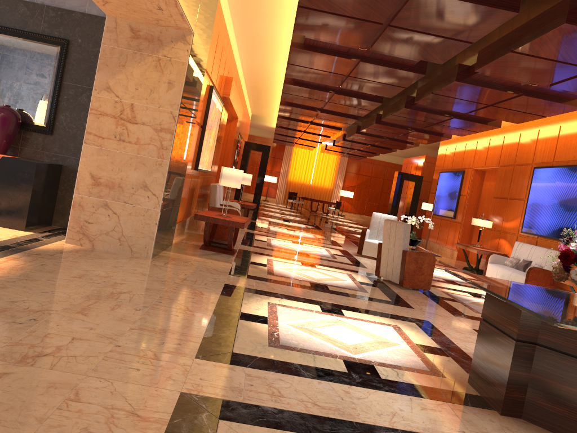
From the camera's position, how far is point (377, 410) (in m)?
2.89

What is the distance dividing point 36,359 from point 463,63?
919 cm

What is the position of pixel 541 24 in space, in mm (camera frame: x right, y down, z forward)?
(2754, -1873, 5441)

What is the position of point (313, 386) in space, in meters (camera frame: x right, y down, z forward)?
(0.15, 1.16, 3.06)

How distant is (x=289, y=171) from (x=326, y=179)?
2.27 m

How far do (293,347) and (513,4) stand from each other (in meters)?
3.92

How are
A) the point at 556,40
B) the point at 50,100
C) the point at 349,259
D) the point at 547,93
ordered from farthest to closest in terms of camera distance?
the point at 349,259 → the point at 547,93 → the point at 50,100 → the point at 556,40

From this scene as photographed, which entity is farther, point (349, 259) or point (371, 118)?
point (371, 118)

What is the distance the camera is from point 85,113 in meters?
6.92

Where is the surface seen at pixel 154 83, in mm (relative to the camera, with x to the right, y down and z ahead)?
(-1593, -1343, 5917)

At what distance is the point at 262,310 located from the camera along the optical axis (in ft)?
15.1

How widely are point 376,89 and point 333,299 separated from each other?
5.08 m

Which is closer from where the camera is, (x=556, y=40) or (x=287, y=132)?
(x=556, y=40)

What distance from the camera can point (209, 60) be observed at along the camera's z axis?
25.7ft

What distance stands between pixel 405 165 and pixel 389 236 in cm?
1666

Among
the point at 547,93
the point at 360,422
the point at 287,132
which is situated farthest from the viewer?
the point at 287,132

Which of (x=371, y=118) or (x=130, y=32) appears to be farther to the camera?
(x=371, y=118)

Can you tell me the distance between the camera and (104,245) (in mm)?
5949

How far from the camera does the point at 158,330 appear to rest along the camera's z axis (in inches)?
139

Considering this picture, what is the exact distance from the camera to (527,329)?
3173mm

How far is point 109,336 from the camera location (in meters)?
3.24

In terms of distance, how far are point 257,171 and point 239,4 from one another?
21.5 m

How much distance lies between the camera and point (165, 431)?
2226 millimetres
